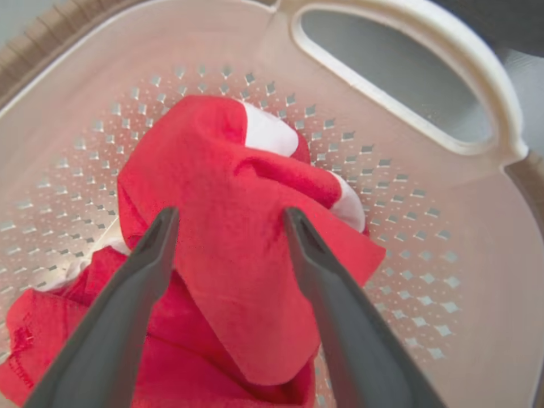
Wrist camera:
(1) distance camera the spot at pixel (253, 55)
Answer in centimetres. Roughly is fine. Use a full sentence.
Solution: Measured from the camera, the spot at pixel (253, 55) is 13 centimetres away.
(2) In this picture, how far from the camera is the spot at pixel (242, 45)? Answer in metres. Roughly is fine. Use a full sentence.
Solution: The distance from the camera to the spot at pixel (242, 45) is 0.13 metres.
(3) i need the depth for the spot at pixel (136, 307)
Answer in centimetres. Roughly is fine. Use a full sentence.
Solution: From the viewpoint of this photo, the spot at pixel (136, 307) is 7 centimetres away.
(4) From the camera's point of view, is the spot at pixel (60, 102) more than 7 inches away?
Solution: no
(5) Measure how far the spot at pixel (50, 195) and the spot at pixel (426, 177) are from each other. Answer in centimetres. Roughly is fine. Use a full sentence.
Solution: The distance from the spot at pixel (50, 195) to the spot at pixel (426, 177) is 19 centimetres.
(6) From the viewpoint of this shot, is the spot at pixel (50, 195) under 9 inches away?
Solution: yes
